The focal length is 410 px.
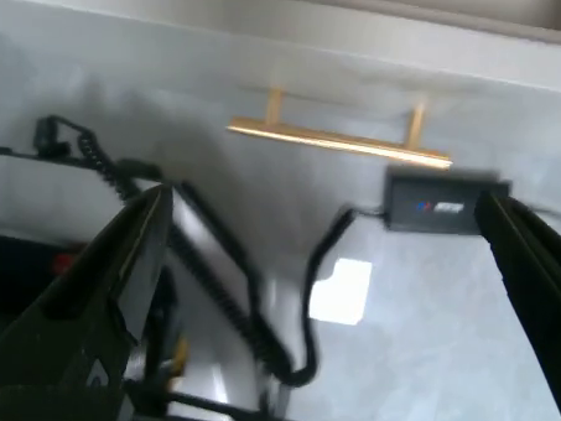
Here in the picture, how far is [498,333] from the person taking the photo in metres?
0.760

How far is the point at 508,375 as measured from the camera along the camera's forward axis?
0.776 metres

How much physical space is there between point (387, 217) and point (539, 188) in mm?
285

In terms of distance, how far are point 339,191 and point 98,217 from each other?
1.313 ft

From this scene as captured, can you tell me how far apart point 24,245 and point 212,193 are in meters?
0.310

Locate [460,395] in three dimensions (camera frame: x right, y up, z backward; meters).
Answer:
(0.363, -0.375, -0.795)

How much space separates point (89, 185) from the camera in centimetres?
49.9

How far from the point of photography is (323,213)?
73.7cm

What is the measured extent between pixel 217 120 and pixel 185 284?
0.324 metres

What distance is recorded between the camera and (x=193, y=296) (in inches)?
20.00

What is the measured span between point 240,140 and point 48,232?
33.6 centimetres

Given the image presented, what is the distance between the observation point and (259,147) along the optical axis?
72.2 cm

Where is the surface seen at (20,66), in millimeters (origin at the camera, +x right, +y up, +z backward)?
(-453, 252, -719)

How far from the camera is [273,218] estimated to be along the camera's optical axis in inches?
29.44

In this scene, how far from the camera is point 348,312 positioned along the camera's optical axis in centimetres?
77.6

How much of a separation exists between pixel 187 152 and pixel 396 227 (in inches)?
15.46

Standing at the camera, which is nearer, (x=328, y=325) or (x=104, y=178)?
(x=104, y=178)

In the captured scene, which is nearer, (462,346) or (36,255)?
(36,255)

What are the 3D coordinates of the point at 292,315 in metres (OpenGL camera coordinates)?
(0.025, -0.205, -0.790)

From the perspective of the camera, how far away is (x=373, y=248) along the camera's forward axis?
744mm
